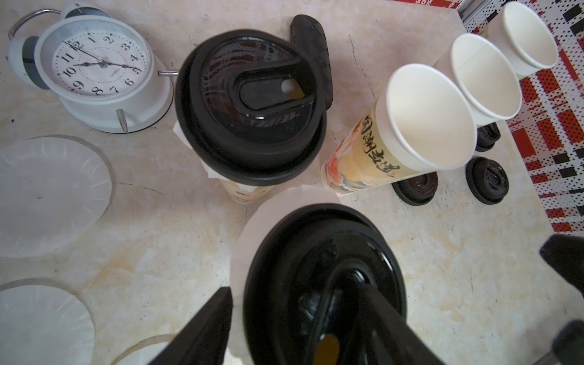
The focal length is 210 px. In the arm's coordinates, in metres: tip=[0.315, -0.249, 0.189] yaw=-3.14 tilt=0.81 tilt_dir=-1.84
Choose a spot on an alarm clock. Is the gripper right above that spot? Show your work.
Alarm clock: pixel (97, 70)
Where the gripper would land: (295, 296)
Offset right in the image ≈ -0.188 m
Offset up in the image ≈ 0.196 m
Image right, in the arm's axes = (cos(yaw), sin(yaw)) = (cos(-3.14), sin(-3.14)) = (-1.000, -0.002)
Image up, in the arm's axes = (-sin(yaw), cos(yaw)) = (0.002, -1.000)
Move = offset right × image right + offset up × image up = -0.188 × (-1.000, -0.002) + 0.196 × (0.002, -1.000) = (0.188, -0.196) m
Goal = tip + move = (0.315, -0.249) + (0.188, -0.196) = (0.503, -0.445) m
Length of the move = √(0.188² + (-0.196)²) = 0.272 m
Lined up (within 0.02 m)? 0.272 ≥ 0.02, so no
